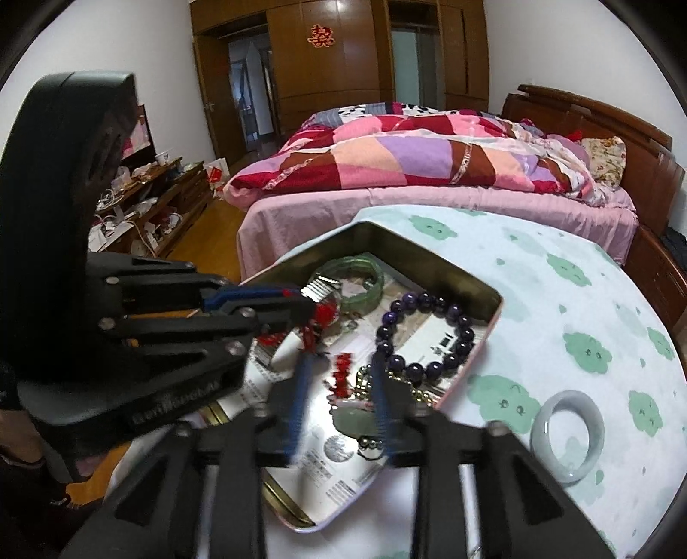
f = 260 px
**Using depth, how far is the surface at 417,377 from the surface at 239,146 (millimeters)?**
Roughly 4038 millimeters in a straight line.

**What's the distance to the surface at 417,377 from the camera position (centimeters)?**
About 16.4 centimeters from the camera.

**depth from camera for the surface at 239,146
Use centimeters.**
Depth: 323.0 centimeters.

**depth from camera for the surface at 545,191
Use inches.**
Depth: 29.0 inches.

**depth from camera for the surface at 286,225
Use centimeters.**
It's 79.1 centimeters away.

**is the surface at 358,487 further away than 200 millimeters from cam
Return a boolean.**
false

